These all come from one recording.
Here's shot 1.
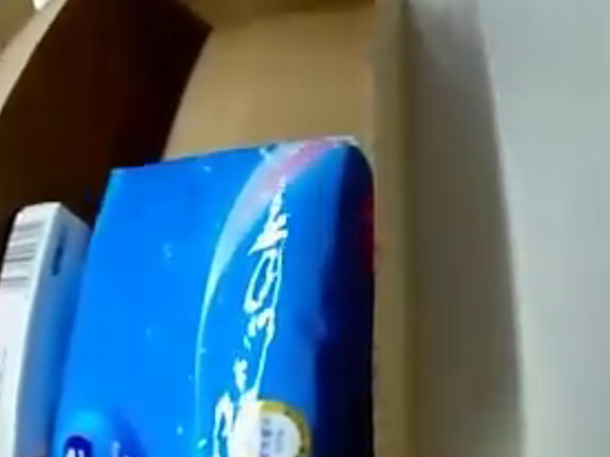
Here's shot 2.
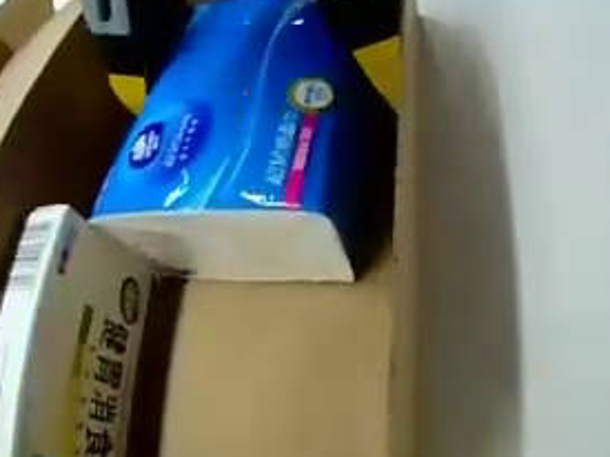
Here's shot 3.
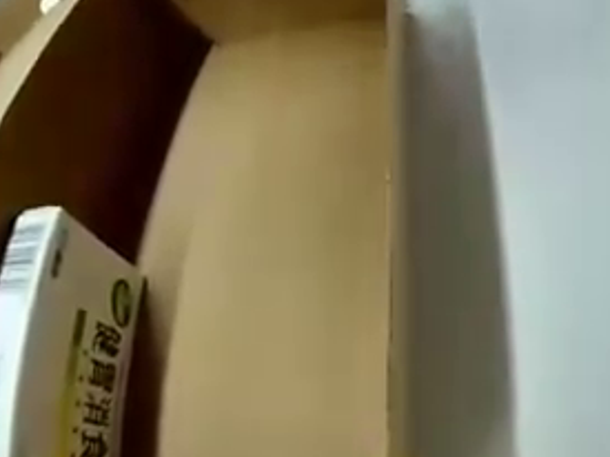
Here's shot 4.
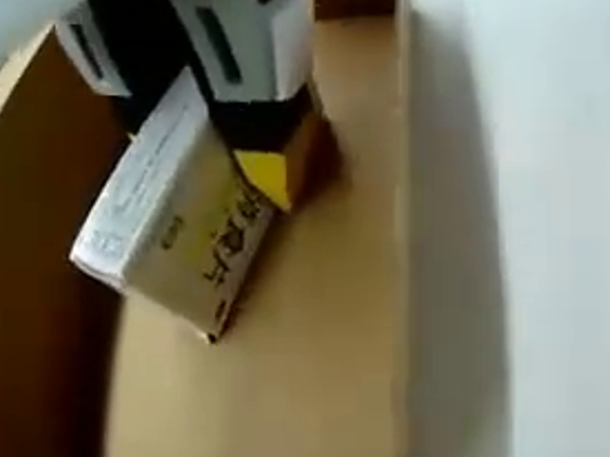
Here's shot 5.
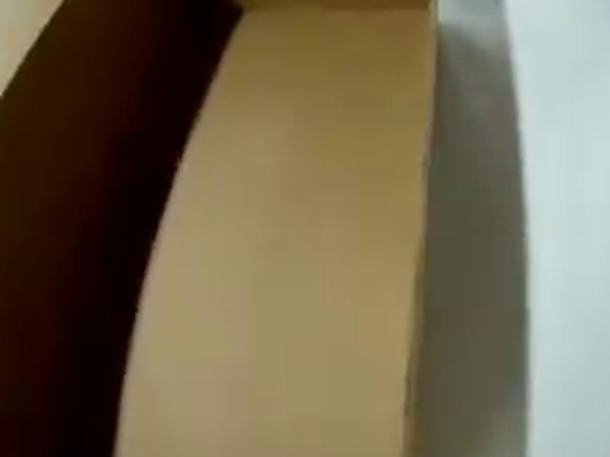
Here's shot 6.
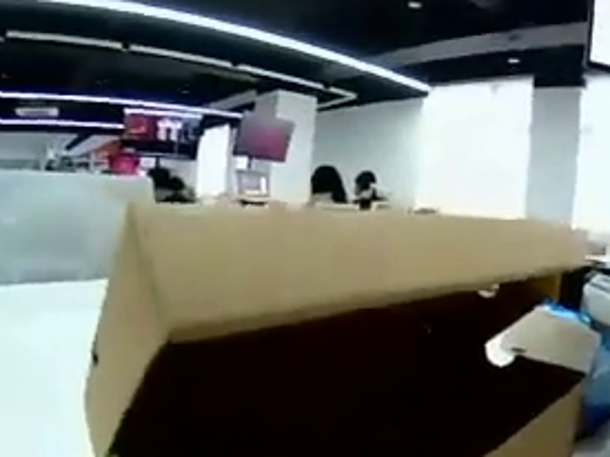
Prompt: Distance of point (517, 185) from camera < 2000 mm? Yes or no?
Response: no

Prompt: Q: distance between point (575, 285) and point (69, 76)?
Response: ~6178 mm

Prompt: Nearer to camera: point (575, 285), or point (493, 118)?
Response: point (575, 285)

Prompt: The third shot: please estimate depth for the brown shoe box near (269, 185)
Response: ~221 mm

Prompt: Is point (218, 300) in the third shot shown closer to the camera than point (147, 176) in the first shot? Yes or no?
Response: no

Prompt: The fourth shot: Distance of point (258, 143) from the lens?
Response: ~155 mm

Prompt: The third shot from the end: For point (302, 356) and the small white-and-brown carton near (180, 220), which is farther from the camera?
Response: point (302, 356)

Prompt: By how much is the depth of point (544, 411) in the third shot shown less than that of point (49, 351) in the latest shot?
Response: 383 mm

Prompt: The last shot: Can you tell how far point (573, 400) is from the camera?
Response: ~259 mm

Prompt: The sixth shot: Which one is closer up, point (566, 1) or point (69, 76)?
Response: point (566, 1)

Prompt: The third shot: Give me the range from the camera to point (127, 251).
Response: ~230 mm

